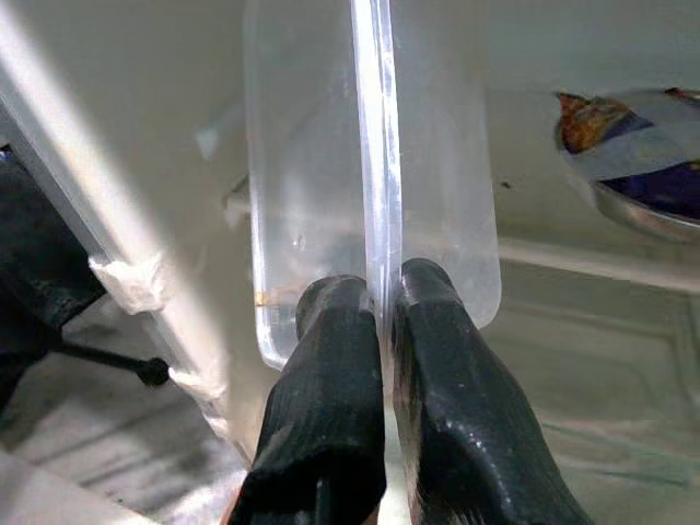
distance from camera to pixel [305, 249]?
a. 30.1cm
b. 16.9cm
b.
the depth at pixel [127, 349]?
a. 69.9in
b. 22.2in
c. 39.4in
c.
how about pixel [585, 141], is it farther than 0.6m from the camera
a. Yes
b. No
b.
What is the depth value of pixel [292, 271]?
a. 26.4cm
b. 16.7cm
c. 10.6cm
b.
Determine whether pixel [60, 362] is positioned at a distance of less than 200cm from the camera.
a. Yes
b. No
a.
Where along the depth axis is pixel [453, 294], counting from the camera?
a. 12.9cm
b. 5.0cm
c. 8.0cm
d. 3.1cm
c.
